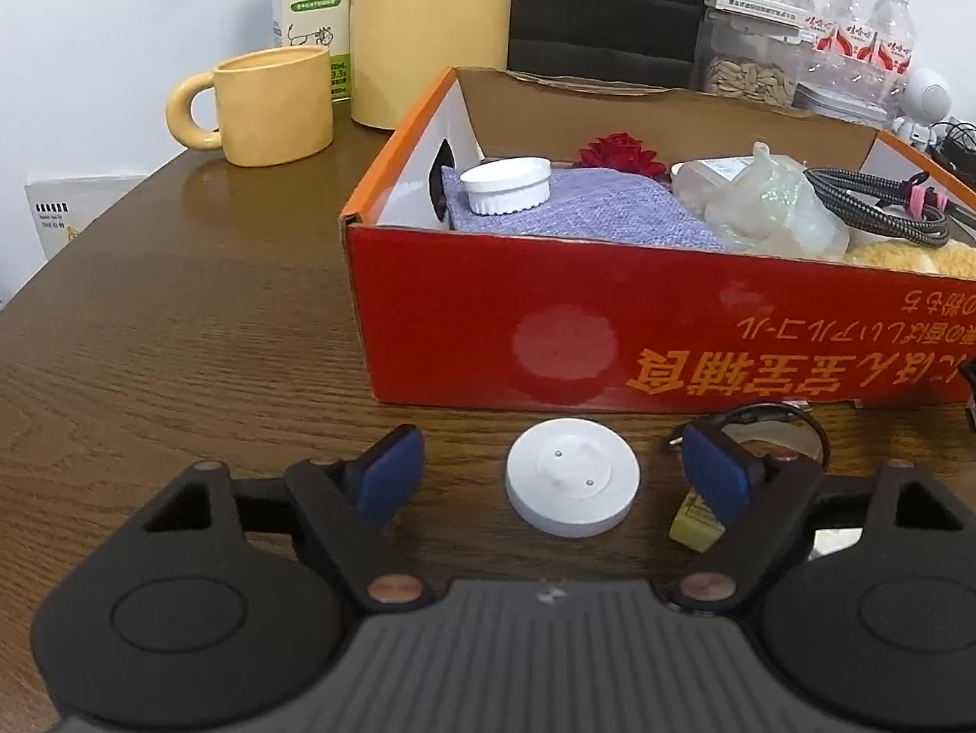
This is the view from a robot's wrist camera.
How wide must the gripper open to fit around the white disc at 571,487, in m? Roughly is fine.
That'd be about 0.04 m.
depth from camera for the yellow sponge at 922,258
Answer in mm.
The yellow sponge at 922,258 sits about 195 mm away.
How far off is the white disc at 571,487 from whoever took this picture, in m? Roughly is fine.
Around 0.15 m.
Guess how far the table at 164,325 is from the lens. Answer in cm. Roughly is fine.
The table at 164,325 sits about 20 cm away.
